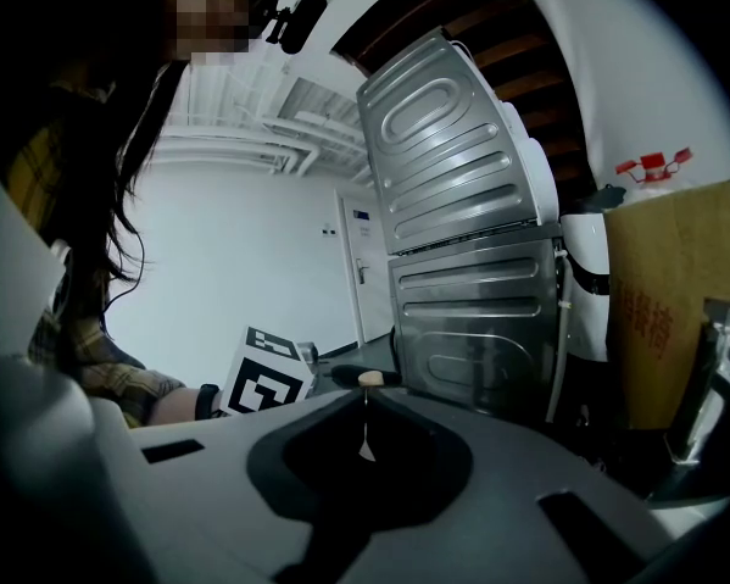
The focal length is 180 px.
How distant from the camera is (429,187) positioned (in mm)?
482

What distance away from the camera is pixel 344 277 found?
2.164m

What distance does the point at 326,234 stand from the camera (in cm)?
206.0

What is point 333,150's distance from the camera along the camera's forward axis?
5.758ft

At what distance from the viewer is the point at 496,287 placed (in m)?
0.394

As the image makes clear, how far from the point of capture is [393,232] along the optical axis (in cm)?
60.8

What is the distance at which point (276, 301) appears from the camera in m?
1.677

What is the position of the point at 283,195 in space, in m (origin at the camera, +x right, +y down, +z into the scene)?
(-0.875, -1.036, 1.770)

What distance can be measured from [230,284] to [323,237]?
108.9 cm

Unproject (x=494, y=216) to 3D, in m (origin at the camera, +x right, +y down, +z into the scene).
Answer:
(0.309, -0.185, 0.371)

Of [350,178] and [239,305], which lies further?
[350,178]

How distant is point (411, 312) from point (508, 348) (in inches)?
12.26

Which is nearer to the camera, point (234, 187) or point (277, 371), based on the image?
point (277, 371)

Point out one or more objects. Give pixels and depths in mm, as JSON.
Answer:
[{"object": "bottle cap", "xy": [371, 378], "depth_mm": 203}]

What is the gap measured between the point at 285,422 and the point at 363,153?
94.13 inches

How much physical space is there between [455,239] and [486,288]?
0.514 ft

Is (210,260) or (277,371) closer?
(277,371)

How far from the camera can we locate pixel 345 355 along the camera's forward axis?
2.008 metres
